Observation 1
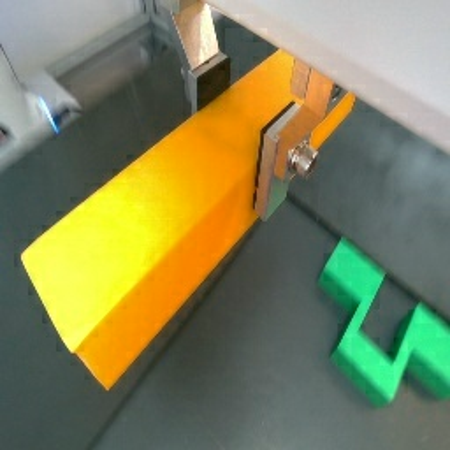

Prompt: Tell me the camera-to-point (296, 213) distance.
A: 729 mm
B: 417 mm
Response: B: 417 mm

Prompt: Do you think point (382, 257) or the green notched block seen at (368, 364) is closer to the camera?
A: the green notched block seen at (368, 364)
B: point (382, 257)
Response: A: the green notched block seen at (368, 364)

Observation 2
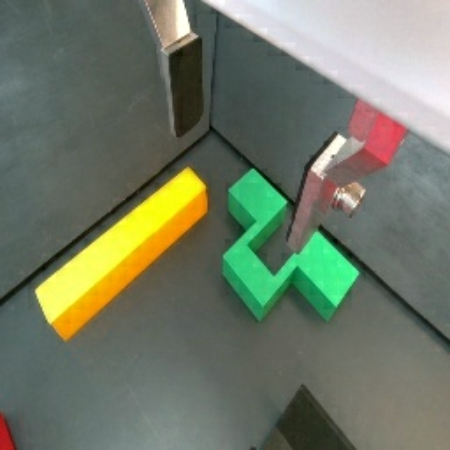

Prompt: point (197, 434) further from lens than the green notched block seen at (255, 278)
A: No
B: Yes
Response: A: No

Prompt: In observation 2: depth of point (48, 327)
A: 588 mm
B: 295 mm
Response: B: 295 mm

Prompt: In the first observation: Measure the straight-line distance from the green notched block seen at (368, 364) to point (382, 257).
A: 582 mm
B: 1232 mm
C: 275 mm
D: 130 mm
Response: D: 130 mm

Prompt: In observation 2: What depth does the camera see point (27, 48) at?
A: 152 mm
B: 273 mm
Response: B: 273 mm

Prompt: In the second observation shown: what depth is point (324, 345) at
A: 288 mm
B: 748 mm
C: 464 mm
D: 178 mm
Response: A: 288 mm

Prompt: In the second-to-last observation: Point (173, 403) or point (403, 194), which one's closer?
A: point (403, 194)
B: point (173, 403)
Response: B: point (173, 403)

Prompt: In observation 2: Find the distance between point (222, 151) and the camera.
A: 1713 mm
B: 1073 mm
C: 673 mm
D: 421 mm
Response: D: 421 mm

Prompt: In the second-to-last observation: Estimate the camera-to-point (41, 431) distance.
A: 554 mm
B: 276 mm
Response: B: 276 mm

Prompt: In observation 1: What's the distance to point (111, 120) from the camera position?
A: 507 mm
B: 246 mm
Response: A: 507 mm

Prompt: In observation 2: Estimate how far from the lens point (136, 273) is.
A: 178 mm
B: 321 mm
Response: B: 321 mm

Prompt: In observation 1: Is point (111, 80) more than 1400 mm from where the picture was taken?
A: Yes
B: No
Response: B: No

